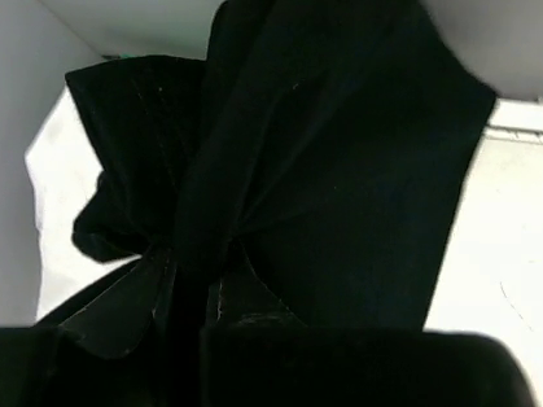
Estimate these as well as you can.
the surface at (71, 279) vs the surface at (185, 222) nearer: The surface at (185, 222).
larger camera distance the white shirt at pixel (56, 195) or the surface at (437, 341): The white shirt at pixel (56, 195).
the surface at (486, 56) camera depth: 333 mm.
